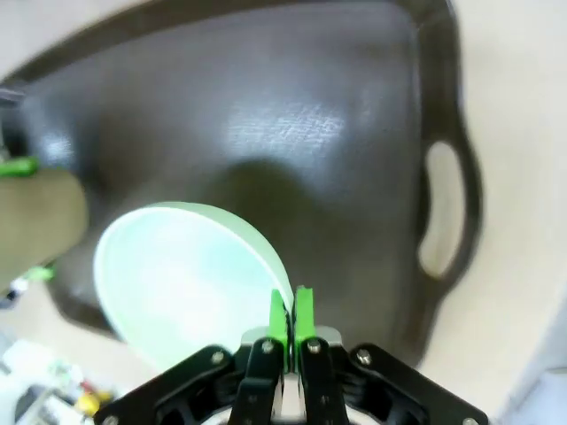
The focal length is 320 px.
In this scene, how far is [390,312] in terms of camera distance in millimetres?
228

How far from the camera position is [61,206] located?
0.185 meters

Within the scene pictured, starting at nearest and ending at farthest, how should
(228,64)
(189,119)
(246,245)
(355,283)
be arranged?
(246,245) → (228,64) → (189,119) → (355,283)

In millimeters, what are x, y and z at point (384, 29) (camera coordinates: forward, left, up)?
(153, -55, 106)

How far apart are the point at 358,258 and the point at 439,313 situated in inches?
3.29

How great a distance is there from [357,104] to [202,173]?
112 mm

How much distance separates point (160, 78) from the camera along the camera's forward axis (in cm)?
19.3

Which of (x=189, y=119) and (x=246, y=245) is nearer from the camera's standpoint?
(x=246, y=245)

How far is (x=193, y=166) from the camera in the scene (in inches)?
8.41

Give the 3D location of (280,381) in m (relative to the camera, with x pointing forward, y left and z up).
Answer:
(0.092, 0.002, -0.051)

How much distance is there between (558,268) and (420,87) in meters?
0.179

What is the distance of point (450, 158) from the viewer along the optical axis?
6.65 inches

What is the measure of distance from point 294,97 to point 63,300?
0.341 meters

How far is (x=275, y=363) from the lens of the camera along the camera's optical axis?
0.098 m

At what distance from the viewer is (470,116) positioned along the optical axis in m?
0.162

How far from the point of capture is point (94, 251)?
27.6cm

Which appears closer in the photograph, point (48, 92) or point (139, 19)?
point (139, 19)

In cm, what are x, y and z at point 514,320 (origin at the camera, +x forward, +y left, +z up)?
(20.9, -18.9, -8.4)

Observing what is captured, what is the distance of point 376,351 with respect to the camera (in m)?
0.102

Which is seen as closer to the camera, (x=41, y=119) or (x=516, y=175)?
(x=516, y=175)

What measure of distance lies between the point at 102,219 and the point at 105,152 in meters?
0.064

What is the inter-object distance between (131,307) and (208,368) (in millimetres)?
102

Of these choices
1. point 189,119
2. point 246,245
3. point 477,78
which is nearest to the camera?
point 246,245
